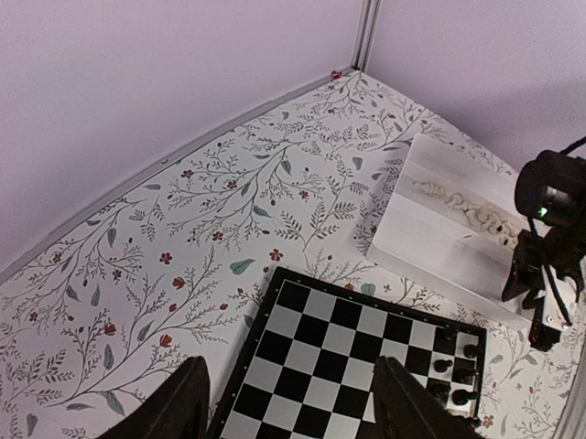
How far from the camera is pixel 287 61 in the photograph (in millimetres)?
574

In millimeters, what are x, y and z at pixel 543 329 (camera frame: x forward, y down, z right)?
(238, 120, 266)

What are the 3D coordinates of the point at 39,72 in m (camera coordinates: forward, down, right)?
(0.259, -0.168, -0.295)

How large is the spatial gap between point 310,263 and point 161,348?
20.8 centimetres

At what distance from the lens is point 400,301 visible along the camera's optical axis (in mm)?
364

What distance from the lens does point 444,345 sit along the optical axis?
1.033ft

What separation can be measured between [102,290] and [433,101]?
2.477ft

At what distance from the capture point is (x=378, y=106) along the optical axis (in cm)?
60.7

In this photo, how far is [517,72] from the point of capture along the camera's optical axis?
0.466 m

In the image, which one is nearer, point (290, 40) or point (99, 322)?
point (99, 322)

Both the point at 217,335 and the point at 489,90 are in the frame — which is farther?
the point at 489,90

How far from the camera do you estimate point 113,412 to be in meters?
0.258

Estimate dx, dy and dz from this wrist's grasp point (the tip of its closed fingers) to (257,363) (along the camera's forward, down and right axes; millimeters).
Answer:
(203, 102, -34)

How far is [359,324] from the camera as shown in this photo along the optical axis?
329 mm

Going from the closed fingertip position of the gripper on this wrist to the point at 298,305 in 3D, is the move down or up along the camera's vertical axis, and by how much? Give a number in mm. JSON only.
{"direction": "down", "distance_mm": 49}

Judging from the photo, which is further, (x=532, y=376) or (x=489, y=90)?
(x=489, y=90)

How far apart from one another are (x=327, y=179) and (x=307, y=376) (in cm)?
28.7

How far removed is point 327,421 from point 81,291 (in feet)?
1.094

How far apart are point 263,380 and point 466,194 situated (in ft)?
1.400

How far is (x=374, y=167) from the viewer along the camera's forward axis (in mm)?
497

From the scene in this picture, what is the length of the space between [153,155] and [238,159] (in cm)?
14.8

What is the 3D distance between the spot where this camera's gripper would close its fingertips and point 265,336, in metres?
0.236

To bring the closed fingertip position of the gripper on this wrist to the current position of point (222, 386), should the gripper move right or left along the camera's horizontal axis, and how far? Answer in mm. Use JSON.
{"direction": "left", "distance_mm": 72}

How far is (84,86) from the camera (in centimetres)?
32.0

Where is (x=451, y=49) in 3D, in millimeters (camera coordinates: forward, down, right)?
(547, -357, 348)
